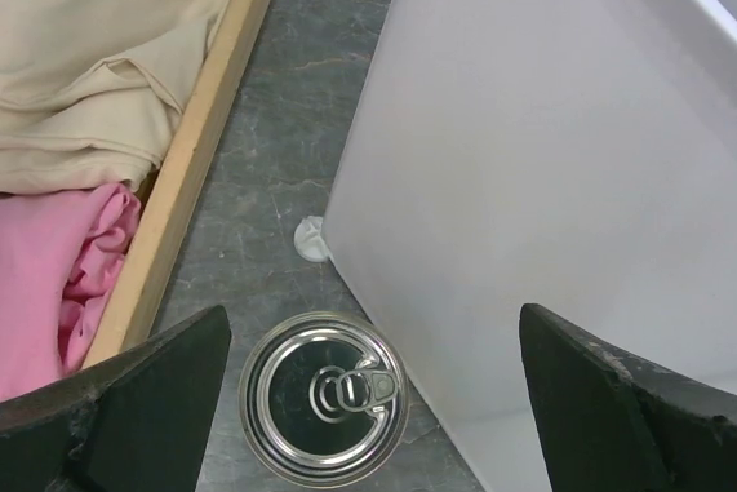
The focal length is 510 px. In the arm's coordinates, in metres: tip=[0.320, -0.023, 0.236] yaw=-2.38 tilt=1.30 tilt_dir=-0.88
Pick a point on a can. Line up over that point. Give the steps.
Can: at (324, 382)
Where the gripper would land: (317, 381)
Error right in the picture ≈ 0.003 m
Error up in the picture ≈ 0.000 m
Picture right, in the arm's axes = (cos(yaw), sin(yaw)) = (cos(-2.38), sin(-2.38)) = (-0.724, -0.690)
Picture up, in the arm's axes = (-sin(yaw), cos(yaw)) = (0.690, -0.724)
Move = error right × picture right + error up × picture up = 0.003 × (-0.724, -0.690) + 0.000 × (0.690, -0.724) = (-0.002, -0.002) m
Goal = tip + move = (0.320, -0.023) + (-0.002, -0.002) = (0.318, -0.025) m
Length of the move = √((-0.002)² + (-0.002)²) = 0.003 m
Lined up to begin with (within 0.02 m)? 0.003 < 0.02, so yes
